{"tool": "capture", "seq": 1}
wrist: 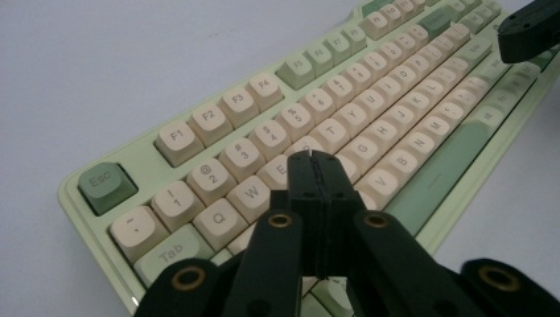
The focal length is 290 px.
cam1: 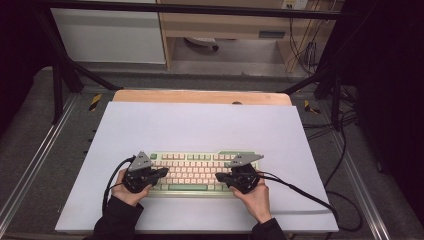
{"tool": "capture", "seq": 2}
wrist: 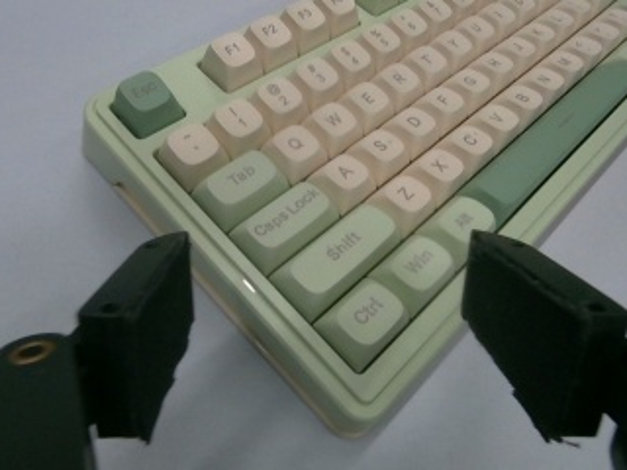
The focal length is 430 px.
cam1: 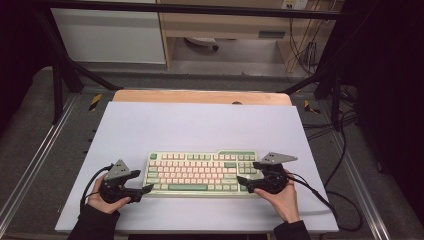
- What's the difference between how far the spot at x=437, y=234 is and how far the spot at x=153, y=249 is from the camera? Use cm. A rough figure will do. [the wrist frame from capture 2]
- Around 5 cm.
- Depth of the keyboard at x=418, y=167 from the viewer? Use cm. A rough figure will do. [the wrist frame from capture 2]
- Around 15 cm.
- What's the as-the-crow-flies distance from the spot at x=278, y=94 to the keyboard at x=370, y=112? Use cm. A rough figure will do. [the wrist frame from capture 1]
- Around 6 cm.
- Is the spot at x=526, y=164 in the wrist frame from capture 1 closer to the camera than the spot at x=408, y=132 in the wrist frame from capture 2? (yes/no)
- No.
